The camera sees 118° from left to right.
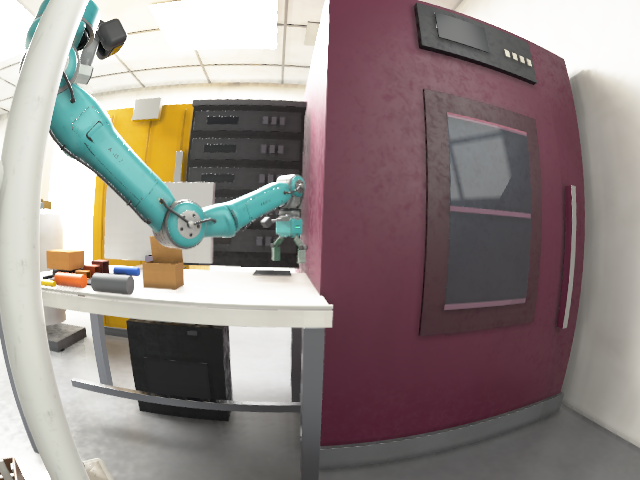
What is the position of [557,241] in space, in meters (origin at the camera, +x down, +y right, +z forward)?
(0.007, 1.138, 1.185)

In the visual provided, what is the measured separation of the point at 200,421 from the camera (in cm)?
131.3

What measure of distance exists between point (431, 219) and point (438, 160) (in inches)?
8.85

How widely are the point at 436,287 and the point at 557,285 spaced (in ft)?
2.414

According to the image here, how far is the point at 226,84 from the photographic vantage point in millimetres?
4449

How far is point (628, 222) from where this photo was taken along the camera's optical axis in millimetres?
999

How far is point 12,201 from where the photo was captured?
19.7cm

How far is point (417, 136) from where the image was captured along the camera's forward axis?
1.072 metres

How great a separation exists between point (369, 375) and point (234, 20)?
11.865 feet

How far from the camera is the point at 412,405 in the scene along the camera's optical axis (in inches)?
43.44

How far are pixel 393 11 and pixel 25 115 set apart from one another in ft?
4.431

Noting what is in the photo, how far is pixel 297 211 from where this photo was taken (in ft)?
3.075

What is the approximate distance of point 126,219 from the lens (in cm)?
135.3

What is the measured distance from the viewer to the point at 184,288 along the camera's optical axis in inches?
40.64

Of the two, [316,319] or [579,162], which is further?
[579,162]

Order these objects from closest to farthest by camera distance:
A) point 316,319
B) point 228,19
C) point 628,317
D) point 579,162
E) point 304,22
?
point 316,319 < point 628,317 < point 579,162 < point 228,19 < point 304,22

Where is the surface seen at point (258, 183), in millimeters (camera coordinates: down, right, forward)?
(-328, -357, 1756)

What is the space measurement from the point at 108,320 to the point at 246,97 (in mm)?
3802

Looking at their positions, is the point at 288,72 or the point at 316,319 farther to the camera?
the point at 288,72

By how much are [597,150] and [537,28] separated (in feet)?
3.345

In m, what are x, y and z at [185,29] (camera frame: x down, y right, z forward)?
(-2.486, -1.589, 2.839)

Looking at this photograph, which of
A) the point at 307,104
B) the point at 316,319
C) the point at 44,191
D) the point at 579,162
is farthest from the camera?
the point at 44,191

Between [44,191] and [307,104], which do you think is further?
[44,191]
